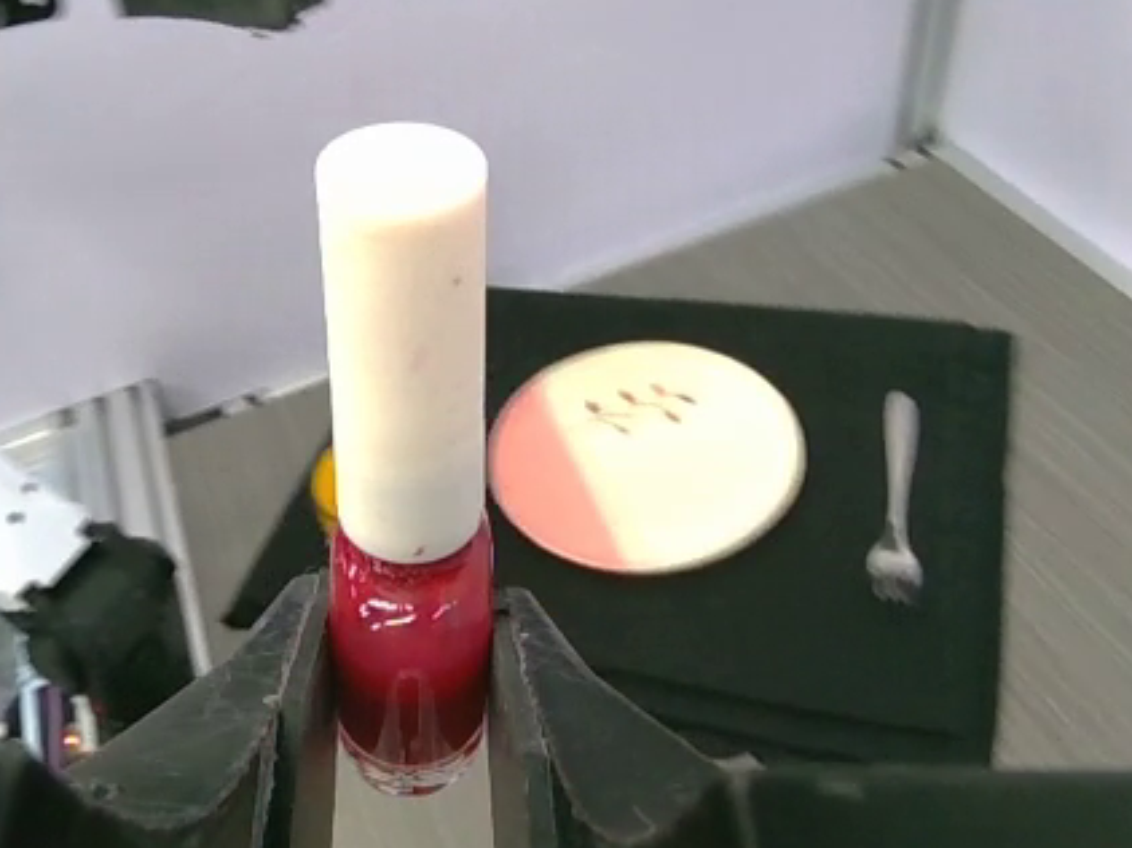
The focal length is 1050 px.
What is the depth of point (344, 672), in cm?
12.6
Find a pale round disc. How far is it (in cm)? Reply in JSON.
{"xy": [645, 457], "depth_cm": 72.0}
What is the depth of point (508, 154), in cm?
85.3
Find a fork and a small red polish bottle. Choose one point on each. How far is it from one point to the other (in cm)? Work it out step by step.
Fork: pixel (897, 575), depth ≈ 62.2 cm
Small red polish bottle: pixel (401, 189), depth ≈ 8.8 cm
Offset across the image ≈ 28.7 cm
Depth offset = 62.2 - 8.8 = 53.4 cm
Distance = √(offset across the image² + depth offset²) = √(28.7² + 53.4²) = 60.6 cm
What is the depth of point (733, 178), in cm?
94.0
